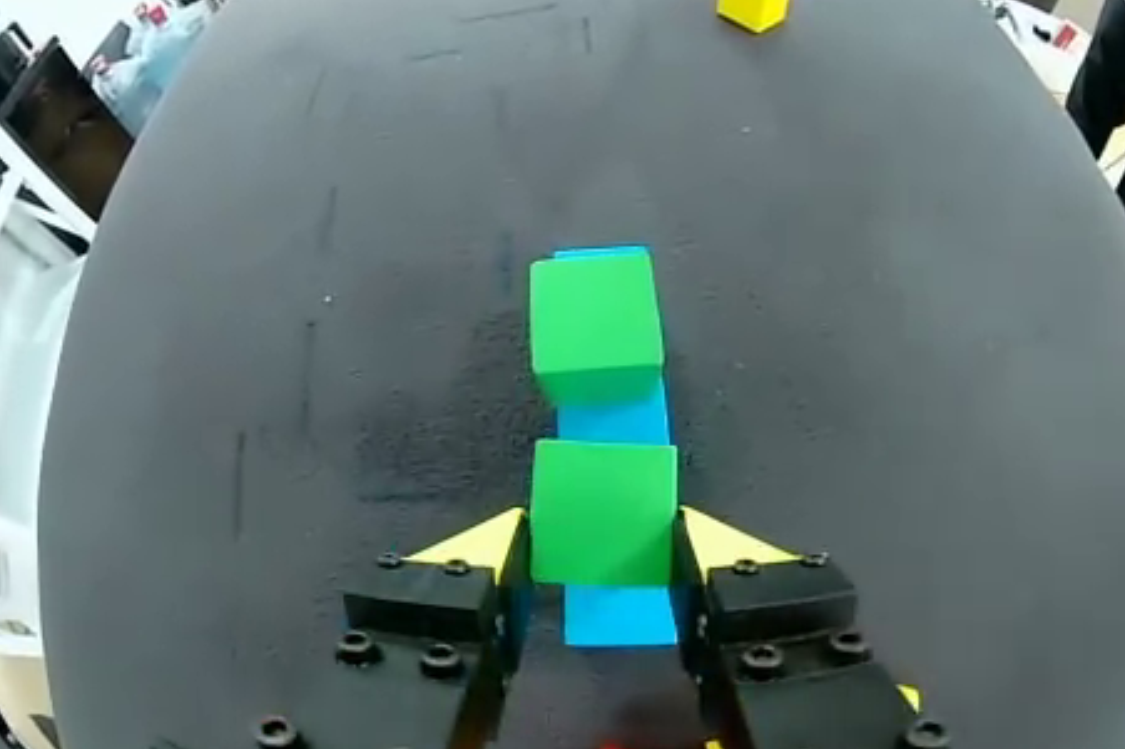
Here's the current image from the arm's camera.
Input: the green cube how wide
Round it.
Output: 3 centimeters or so.
